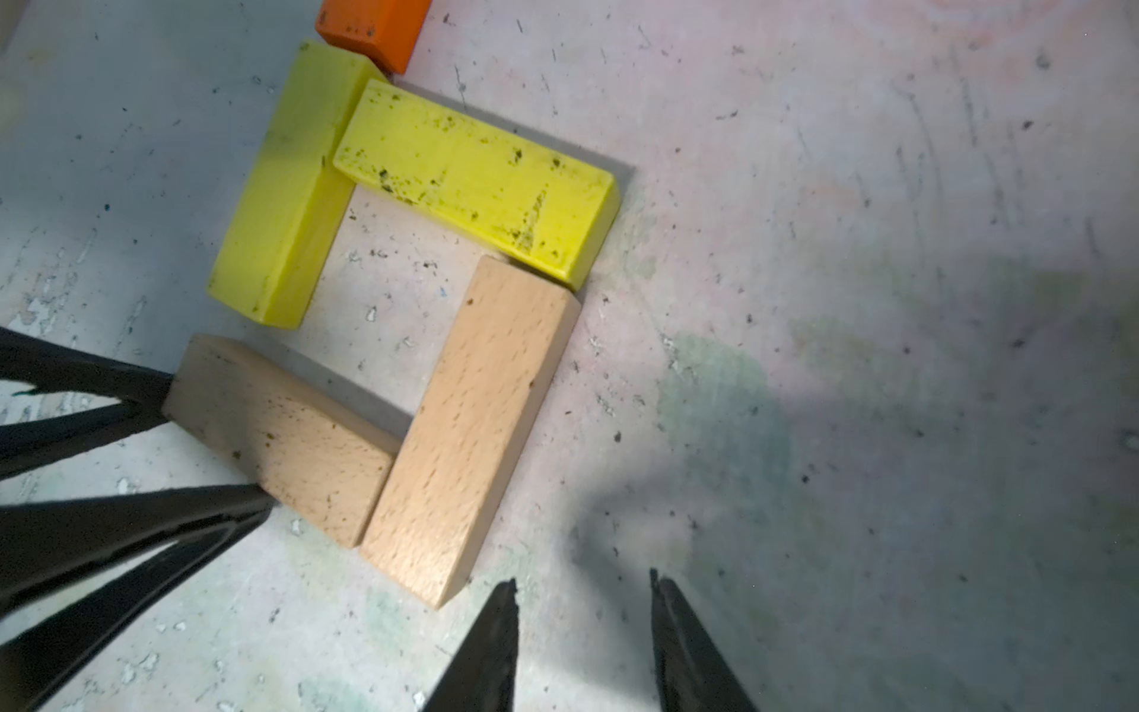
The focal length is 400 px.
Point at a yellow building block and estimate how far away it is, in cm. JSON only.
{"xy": [531, 201], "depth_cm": 11.3}
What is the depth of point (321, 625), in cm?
13.4
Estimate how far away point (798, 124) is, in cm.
11.1
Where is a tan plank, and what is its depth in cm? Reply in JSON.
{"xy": [504, 347], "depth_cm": 11.2}
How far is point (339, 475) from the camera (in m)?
0.122
